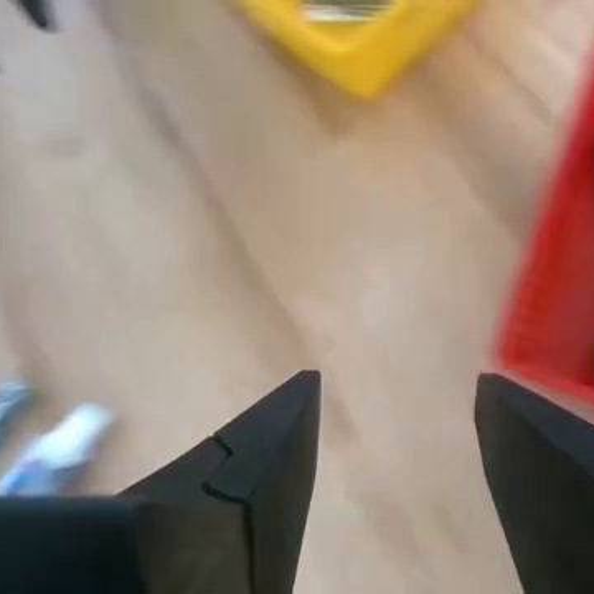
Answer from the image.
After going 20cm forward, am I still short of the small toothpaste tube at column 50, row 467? Nope.
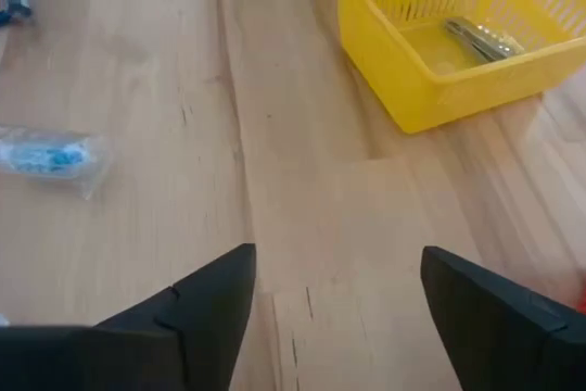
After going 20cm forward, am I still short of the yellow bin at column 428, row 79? Nope.
